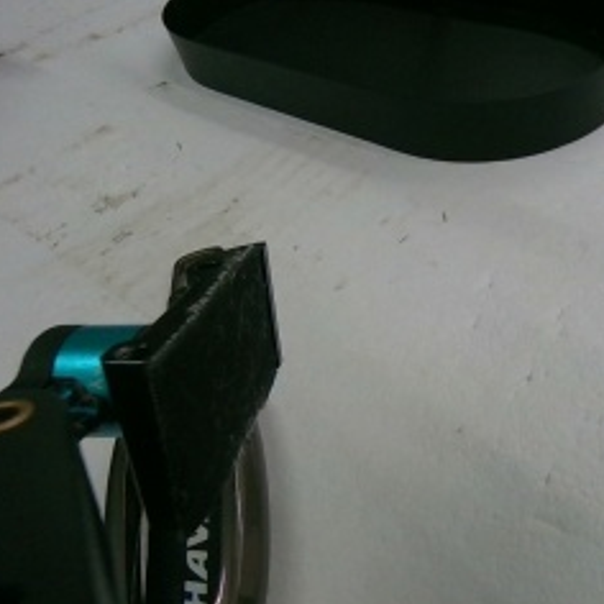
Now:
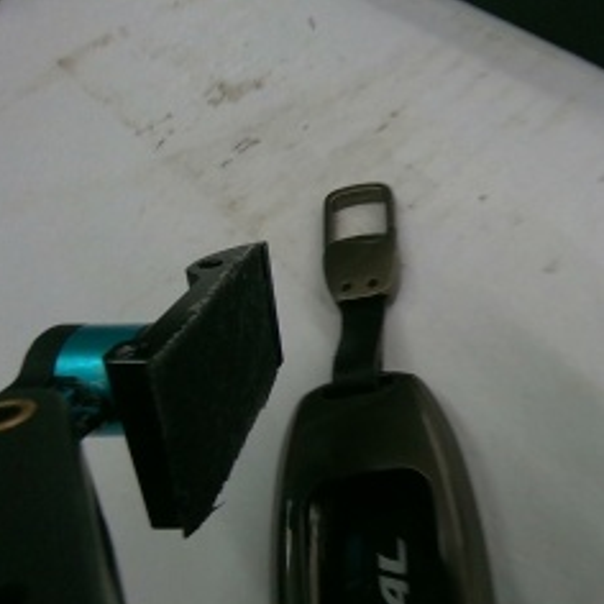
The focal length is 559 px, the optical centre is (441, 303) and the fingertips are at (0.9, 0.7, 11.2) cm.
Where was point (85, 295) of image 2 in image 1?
out of view
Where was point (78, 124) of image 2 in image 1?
out of view
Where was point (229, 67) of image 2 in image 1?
[113, 185]
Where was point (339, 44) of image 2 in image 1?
[198, 158]
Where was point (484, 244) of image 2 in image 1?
[294, 277]
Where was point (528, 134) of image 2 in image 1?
[332, 200]
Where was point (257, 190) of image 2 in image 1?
[127, 267]
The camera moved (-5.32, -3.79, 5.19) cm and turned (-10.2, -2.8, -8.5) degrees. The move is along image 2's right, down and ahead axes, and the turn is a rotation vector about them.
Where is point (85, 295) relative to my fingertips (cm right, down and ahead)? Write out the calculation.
In image 1: out of view, so can't triangulate
Depth ≈ 15.5 cm
Right of the camera = (x − centre x) × depth / focal length = (85 − 441) × 15.5 / 559 = -9.9 cm
Down from the camera = (y − centre y) × depth / focal length = (295 − 303) × 15.5 / 559 = -0.2 cm
Offset = (right, down, depth) − fingertips = (-9.9, -0.2, 15.5) − (0.9, 0.7, 11.2) = (-10.8, -0.9, 4.3) cm
Between the fingers? no
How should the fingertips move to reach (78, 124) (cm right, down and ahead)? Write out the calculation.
In image 1: out of view, so can't triangulate
Depth ≈ 19.5 cm
Right of the camera ≈ -12.8 cm
Down from the camera ≈ -6.4 cm
Offset = (right, down, depth) − fingertips = (-12.8, -6.4, 19.5) − (0.9, 0.7, 11.2) = (-13.7, -7.1, 8.3) cm
Between the fingers? no
